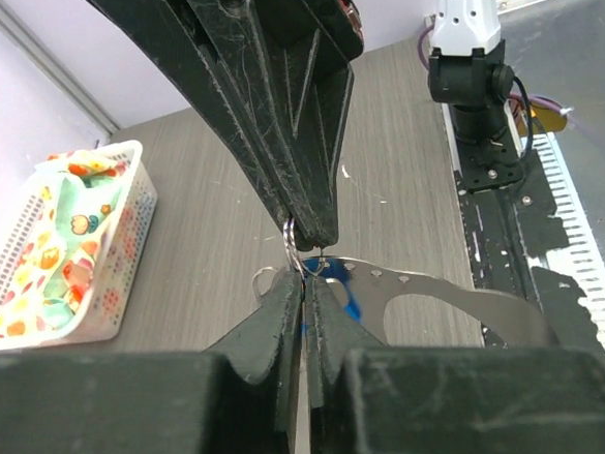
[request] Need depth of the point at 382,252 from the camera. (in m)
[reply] 0.565
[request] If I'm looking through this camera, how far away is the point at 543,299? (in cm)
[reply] 45.3
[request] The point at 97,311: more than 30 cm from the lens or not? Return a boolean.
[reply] true
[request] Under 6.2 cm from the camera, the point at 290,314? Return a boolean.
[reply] false
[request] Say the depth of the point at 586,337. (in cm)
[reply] 41.9
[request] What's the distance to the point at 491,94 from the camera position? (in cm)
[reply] 50.6
